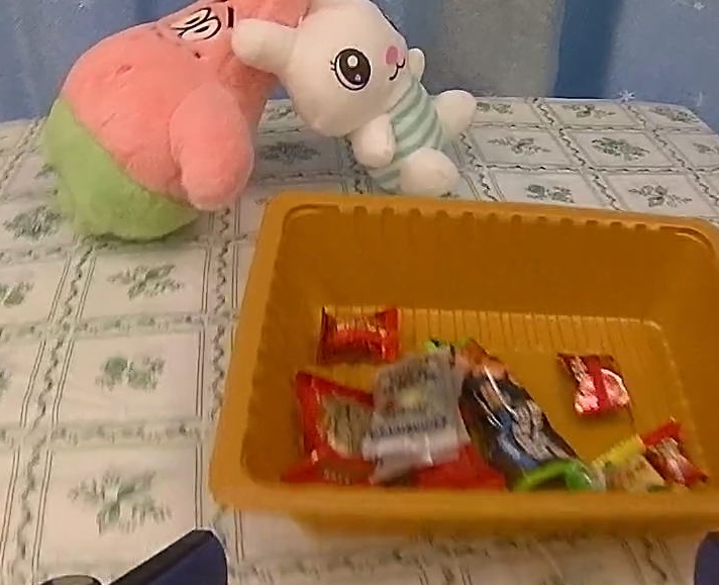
Looking at this photo, what's the depth of the white plush bunny at (368, 87), in centimetres? Number only. Answer: 50.5
What distance separates the golden plastic tray at (514, 238) from the camera, in centimetres? Number only. Answer: 43.1
Measure the straight-line distance from the point at (114, 302) to the white plush bunny at (368, 87). In centimetres, please. Number only. Answer: 22.0
Where along the depth axis is the point at (419, 240), counting from the camera, in centimetres? Number only. Answer: 43.5
Of the point at (604, 539) and the point at (616, 412), which sits deeper in the scene? Answer: point at (616, 412)
